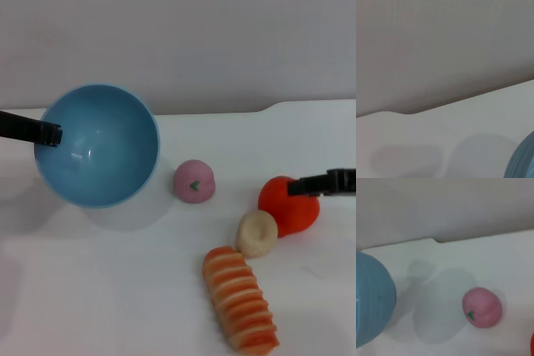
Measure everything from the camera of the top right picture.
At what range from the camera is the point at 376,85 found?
34.6 centimetres

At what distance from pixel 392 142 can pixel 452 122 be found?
0.346ft

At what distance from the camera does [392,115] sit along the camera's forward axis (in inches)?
15.39

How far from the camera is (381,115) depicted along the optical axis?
38.8 centimetres

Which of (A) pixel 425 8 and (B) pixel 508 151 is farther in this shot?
(B) pixel 508 151

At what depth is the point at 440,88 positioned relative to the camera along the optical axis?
0.42m

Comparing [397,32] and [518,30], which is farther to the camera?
[518,30]

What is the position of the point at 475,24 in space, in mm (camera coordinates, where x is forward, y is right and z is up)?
(338, 46, 96)

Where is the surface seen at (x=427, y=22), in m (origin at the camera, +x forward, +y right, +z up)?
(0.297, -0.023, 0.087)

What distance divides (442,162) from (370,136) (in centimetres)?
12.2

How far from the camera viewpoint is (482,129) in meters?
0.39

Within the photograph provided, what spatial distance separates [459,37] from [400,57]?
9.4cm

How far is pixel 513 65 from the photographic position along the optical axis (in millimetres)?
477

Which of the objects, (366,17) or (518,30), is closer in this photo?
(366,17)

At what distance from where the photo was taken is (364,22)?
0.26 m

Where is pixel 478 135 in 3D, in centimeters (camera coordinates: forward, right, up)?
(38.5, 5.7, -8.0)

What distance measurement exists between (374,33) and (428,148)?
192mm

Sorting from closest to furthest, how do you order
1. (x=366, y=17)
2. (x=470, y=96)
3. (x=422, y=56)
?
(x=366, y=17) < (x=422, y=56) < (x=470, y=96)

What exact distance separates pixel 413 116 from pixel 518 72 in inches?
10.26

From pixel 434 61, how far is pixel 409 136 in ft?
0.42

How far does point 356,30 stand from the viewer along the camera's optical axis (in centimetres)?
26.4

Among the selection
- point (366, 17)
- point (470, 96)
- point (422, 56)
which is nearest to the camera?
point (366, 17)

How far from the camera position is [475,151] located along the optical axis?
36.6cm
